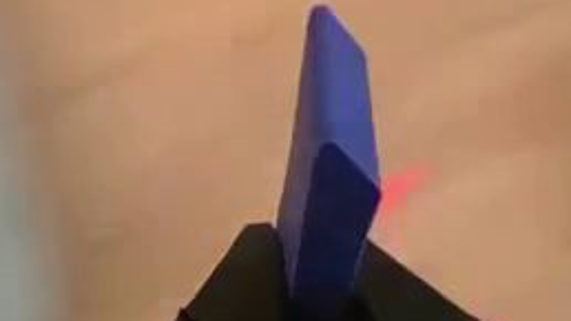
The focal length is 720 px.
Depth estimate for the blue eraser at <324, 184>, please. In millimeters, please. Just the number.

73

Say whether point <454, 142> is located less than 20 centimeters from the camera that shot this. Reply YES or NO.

NO

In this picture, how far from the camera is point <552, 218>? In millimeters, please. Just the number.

296

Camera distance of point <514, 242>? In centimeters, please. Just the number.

29.3

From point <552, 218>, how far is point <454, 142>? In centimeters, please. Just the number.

5.0

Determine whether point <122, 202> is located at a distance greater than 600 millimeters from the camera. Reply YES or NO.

NO

